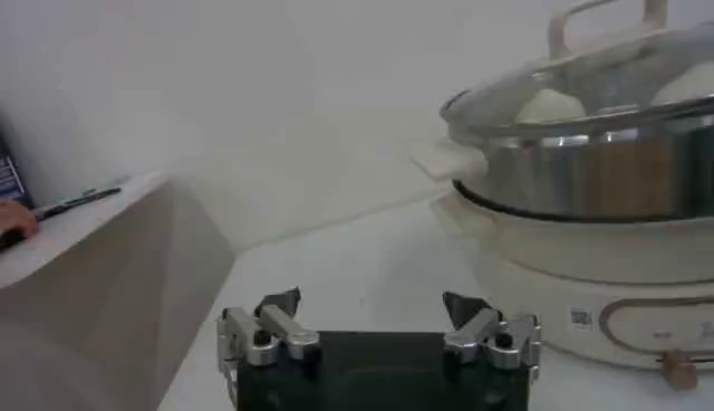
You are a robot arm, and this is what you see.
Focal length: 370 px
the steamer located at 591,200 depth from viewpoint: 238 millimetres
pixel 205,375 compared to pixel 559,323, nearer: pixel 559,323
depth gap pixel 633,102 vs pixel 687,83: 93 millimetres
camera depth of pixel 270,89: 667 millimetres
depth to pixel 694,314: 253 millimetres
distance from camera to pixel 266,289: 600 millimetres
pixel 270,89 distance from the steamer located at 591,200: 567 millimetres
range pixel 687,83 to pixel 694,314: 208 millimetres
